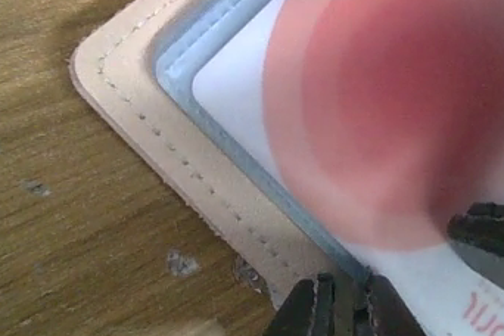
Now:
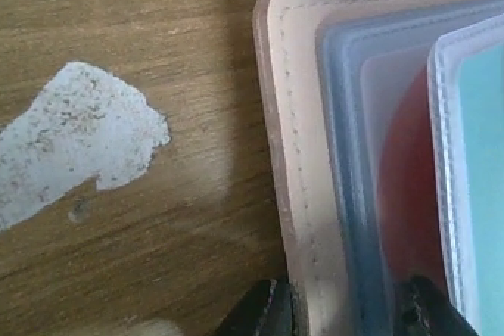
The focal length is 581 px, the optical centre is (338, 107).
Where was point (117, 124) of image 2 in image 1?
out of view
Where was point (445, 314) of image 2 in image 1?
on the gripper
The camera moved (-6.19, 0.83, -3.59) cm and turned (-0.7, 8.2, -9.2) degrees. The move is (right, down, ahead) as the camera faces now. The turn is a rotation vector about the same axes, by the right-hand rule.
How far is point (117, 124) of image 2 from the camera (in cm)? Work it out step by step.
In image 1: out of view, so can't triangulate
Depth ≈ 8.1 cm
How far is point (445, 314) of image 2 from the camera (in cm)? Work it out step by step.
In image 1: it moves with the camera, so can't triangulate
Depth ≈ 7.7 cm
